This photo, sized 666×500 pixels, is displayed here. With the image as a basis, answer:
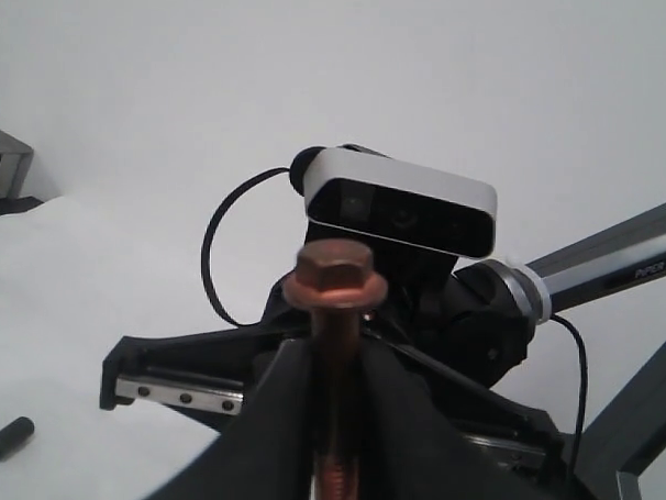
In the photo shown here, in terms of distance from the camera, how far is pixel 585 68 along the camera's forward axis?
2.231 ft

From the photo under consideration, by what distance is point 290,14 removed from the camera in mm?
712

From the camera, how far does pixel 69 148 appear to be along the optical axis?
0.806 m

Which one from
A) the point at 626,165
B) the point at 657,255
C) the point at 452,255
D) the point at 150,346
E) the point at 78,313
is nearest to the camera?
the point at 150,346

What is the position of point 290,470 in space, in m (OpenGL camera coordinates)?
(-0.005, -0.028, -0.071)

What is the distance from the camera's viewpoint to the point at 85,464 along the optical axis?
0.429m

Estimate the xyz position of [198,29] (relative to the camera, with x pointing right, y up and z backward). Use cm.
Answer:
(-18.4, 30.2, -73.3)

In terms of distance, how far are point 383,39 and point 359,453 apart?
0.677 meters

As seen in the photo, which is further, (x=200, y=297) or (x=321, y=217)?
(x=200, y=297)

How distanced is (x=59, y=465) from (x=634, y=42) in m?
0.752

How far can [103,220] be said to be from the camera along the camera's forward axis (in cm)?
81.8

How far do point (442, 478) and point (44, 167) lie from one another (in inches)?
35.02

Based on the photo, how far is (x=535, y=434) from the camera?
0.198 m

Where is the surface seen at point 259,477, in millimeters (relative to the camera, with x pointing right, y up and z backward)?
(-9, -28, -69)

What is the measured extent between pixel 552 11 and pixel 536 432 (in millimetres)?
625

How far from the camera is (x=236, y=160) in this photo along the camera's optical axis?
0.769 m

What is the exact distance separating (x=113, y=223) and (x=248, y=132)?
0.255 metres

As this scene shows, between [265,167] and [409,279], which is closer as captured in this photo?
[409,279]

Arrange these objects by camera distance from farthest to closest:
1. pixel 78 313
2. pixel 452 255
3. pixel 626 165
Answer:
1. pixel 626 165
2. pixel 78 313
3. pixel 452 255

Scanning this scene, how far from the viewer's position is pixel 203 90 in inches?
29.63

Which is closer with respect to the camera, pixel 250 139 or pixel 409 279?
pixel 409 279

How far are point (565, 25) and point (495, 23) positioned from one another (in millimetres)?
84

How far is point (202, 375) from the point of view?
0.189 m
